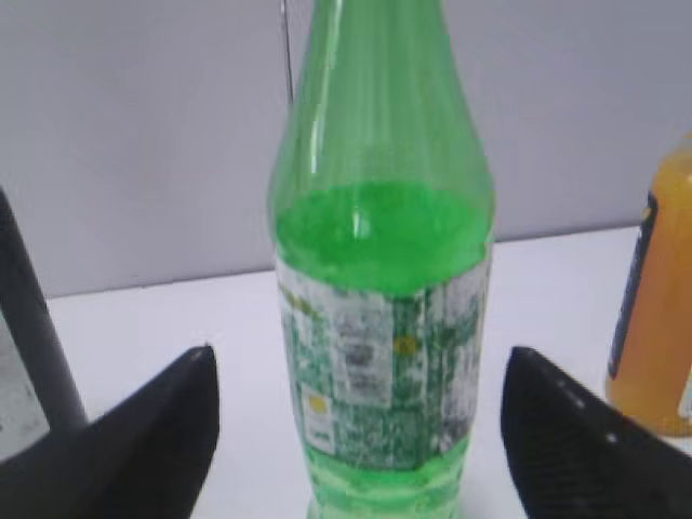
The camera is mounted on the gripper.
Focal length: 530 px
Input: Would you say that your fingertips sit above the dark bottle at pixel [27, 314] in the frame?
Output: no
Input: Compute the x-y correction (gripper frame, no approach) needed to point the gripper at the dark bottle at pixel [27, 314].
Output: 13.2 centimeters left; 2.9 centimeters down
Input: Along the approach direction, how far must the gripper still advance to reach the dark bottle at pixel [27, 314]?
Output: 9.0 centimeters
